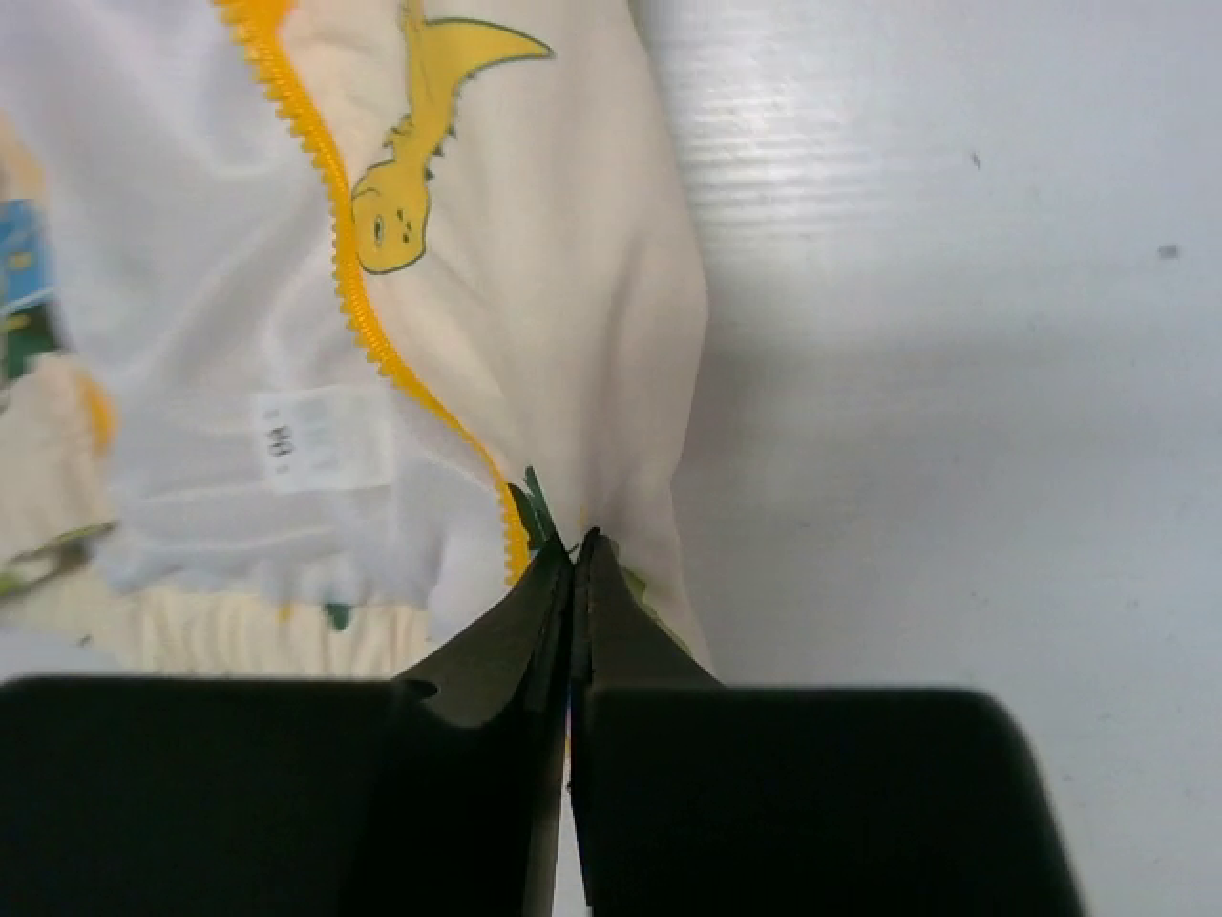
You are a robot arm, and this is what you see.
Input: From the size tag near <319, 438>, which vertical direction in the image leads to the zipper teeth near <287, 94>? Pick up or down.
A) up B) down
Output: A
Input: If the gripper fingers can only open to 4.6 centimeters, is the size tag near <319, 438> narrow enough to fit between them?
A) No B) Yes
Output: B
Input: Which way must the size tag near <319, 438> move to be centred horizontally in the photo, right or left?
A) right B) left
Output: A
